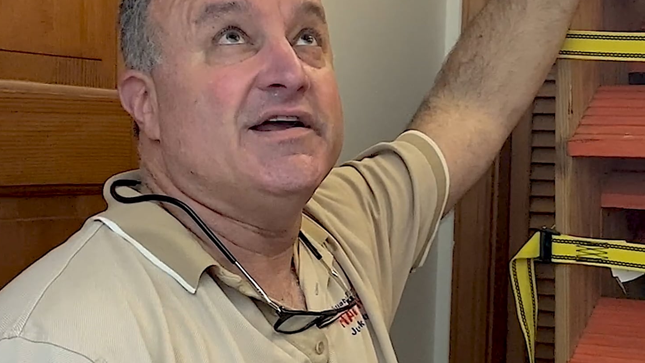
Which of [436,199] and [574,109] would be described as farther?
[436,199]

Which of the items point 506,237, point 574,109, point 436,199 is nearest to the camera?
point 574,109

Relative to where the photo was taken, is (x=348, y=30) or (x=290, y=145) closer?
(x=290, y=145)

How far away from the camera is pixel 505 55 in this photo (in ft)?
3.53

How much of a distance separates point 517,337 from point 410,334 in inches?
8.6

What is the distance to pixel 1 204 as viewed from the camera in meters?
0.92

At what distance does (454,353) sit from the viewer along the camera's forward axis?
5.09ft

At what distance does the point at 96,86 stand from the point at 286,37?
0.99ft

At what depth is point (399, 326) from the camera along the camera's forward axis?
144cm

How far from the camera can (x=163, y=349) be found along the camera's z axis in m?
0.68

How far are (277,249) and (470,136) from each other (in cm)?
34

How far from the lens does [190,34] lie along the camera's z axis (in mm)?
815

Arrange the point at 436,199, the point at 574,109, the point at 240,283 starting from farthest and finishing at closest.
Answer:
the point at 436,199, the point at 574,109, the point at 240,283

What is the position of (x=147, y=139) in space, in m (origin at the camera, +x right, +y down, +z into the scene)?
(-0.17, -0.04, 0.85)

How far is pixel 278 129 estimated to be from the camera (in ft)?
2.67

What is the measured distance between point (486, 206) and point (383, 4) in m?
0.40

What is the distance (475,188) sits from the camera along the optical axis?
1.51 metres

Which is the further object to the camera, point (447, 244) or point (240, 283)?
point (447, 244)

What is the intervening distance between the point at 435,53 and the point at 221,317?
937 mm

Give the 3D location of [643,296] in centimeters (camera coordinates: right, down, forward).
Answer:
(42, 15, 109)

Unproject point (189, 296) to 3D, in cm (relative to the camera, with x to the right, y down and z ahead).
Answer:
(-11, 10, 74)

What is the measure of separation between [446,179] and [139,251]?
1.50ft

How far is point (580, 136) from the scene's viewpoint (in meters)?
0.89
